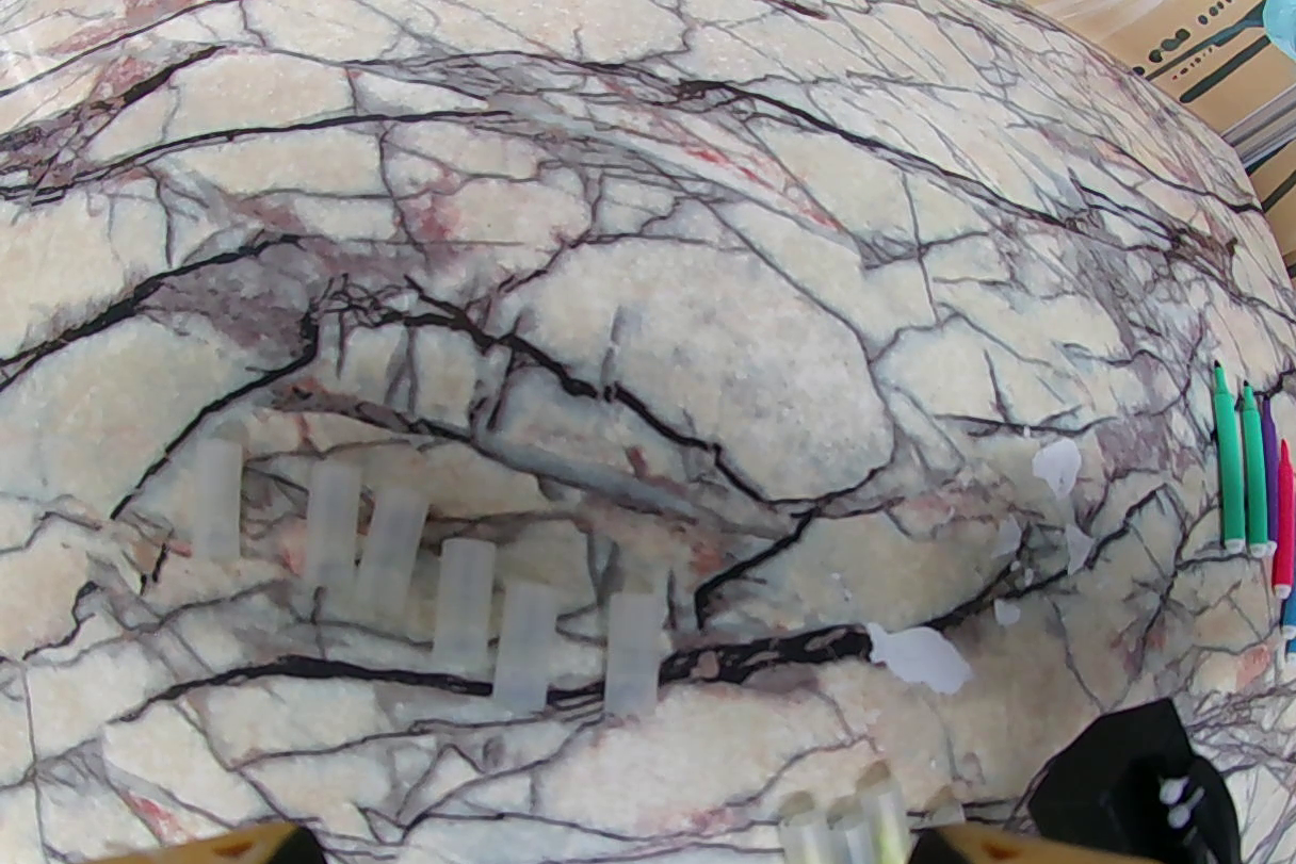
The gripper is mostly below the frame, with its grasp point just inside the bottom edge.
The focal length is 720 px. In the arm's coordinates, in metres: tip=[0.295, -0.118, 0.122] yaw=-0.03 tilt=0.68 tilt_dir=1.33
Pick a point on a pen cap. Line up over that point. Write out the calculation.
Pen cap: pixel (803, 834)
Going straight down, the gripper lands at: (517, 750)
Error right in the image ≈ 0.091 m
Error up in the image ≈ -0.031 m
Image right, in the arm's axes = (cos(yaw), sin(yaw)) = (cos(-0.03), sin(-0.03)) = (1.000, -0.030)
Image up, in the arm's axes = (-sin(yaw), cos(yaw)) = (0.030, 1.000)
Move = error right × image right + error up × image up = 0.091 × (1.000, -0.030) + (-0.031) × (0.030, 1.000) = (0.090, -0.034) m
Target = tip + move = (0.295, -0.118) + (0.090, -0.034) = (0.385, -0.152) m
Length of the move = √(0.090² + (-0.034)²) = 0.096 m
Lined up before the move (within 0.02 m)? 0.096 ≥ 0.02, so no
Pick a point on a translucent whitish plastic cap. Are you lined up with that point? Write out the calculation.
Translucent whitish plastic cap: pixel (883, 803)
Going straight down, the gripper lands at: (517, 750)
Error right in the image ≈ 0.121 m
Error up in the image ≈ -0.024 m
Image right, in the arm's axes = (cos(yaw), sin(yaw)) = (cos(-0.03), sin(-0.03)) = (1.000, -0.030)
Image up, in the arm's axes = (-sin(yaw), cos(yaw)) = (0.030, 1.000)
Move = error right × image right + error up × image up = 0.121 × (1.000, -0.030) + (-0.024) × (0.030, 1.000) = (0.120, -0.028) m
Target = tip + move = (0.295, -0.118) + (0.120, -0.028) = (0.415, -0.146) m
Length of the move = √(0.120² + (-0.028)²) = 0.123 m
Lined up (within 0.02 m)? 0.123 ≥ 0.02, so no
